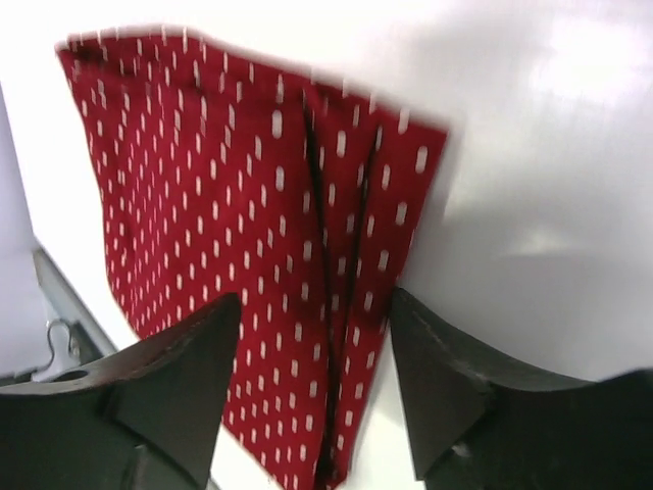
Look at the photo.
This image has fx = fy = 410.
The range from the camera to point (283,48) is 15.1 cm.
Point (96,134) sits 25.0 cm from the camera.
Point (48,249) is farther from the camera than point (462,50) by 37.6 cm.
